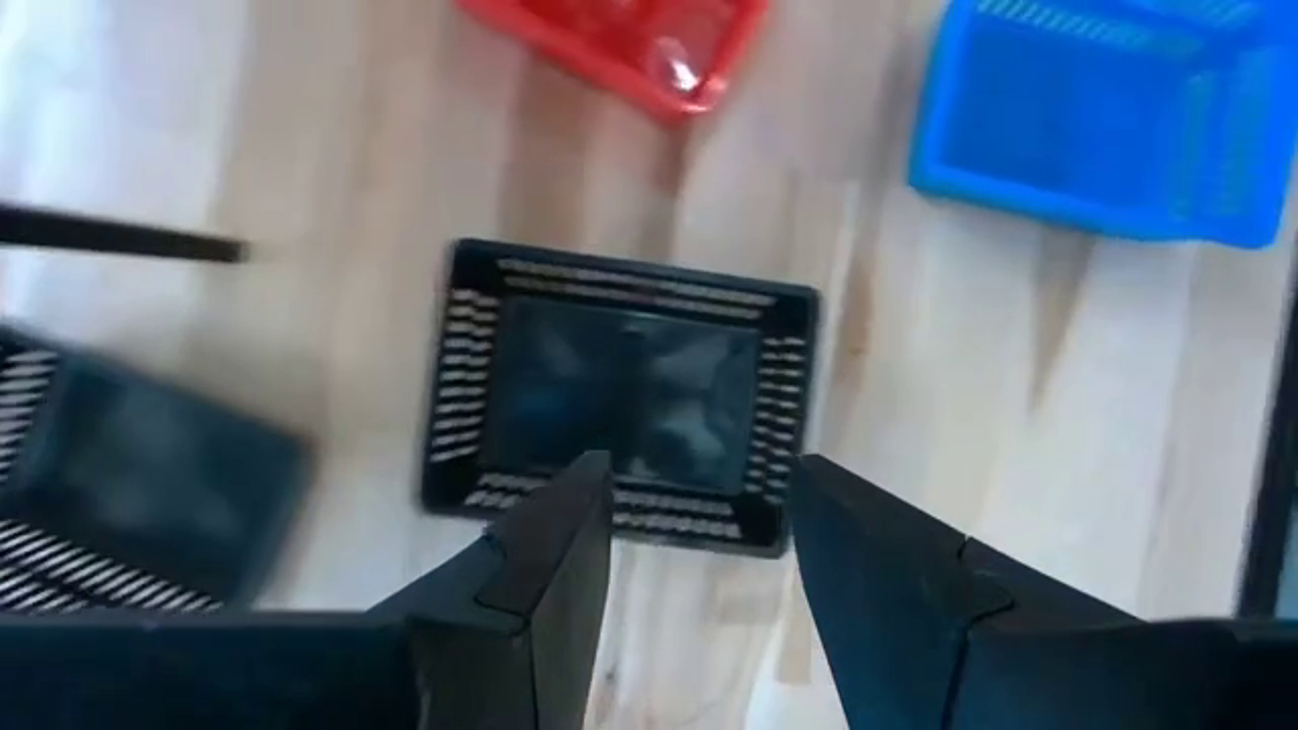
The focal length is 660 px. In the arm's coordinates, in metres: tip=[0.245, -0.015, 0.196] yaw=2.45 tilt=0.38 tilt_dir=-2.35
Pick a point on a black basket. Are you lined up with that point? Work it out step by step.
Black basket: at (641, 361)
Going straight down, the gripper lands at: (660, 421)
Error right in the image ≈ -0.009 m
Error up in the image ≈ 0.030 m
Image right, in the arm's axes = (cos(yaw), sin(yaw)) = (cos(2.45), sin(2.45)) = (-0.770, 0.638)
Image up, in the arm's axes = (-sin(yaw), cos(yaw)) = (-0.638, -0.770)
Move = error right × image right + error up × image up = -0.009 × (-0.770, 0.638) + 0.030 × (-0.638, -0.770) = (-0.012, -0.029) m
Target = tip + move = (0.245, -0.015) + (-0.012, -0.029) = (0.233, -0.044) m
Distance to move = √((-0.012)² + (-0.029)²) = 0.031 m
Lined up (within 0.02 m)? 0.031 ≥ 0.02, so no
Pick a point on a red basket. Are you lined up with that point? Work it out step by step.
Red basket: at (656, 49)
Going straight down, the gripper lands at: (660, 421)
Error right in the image ≈ -0.002 m
Error up in the image ≈ 0.186 m
Image right, in the arm's axes = (cos(yaw), sin(yaw)) = (cos(2.45), sin(2.45)) = (-0.770, 0.638)
Image up, in the arm's axes = (-sin(yaw), cos(yaw)) = (-0.638, -0.770)
Move = error right × image right + error up × image up = -0.002 × (-0.770, 0.638) + 0.186 × (-0.638, -0.770) = (-0.117, -0.144) m
Target = tip + move = (0.245, -0.015) + (-0.117, -0.144) = (0.128, -0.159) m
Distance to move = √((-0.117)² + (-0.144)²) = 0.186 m
Lined up (within 0.02 m)? 0.186 ≥ 0.02, so no
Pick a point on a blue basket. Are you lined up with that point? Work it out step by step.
Blue basket: at (1110, 104)
Going straight down, the gripper lands at: (660, 421)
Error right in the image ≈ 0.230 m
Error up in the image ≈ 0.162 m
Image right, in the arm's axes = (cos(yaw), sin(yaw)) = (cos(2.45), sin(2.45)) = (-0.770, 0.638)
Image up, in the arm's axes = (-sin(yaw), cos(yaw)) = (-0.638, -0.770)
Move = error right × image right + error up × image up = 0.230 × (-0.770, 0.638) + 0.162 × (-0.638, -0.770) = (-0.280, 0.022) m
Target = tip + move = (0.245, -0.015) + (-0.280, 0.022) = (-0.035, 0.007) m
Distance to move = √((-0.280)² + 0.022²) = 0.281 m
Lined up (within 0.02 m)? 0.281 ≥ 0.02, so no
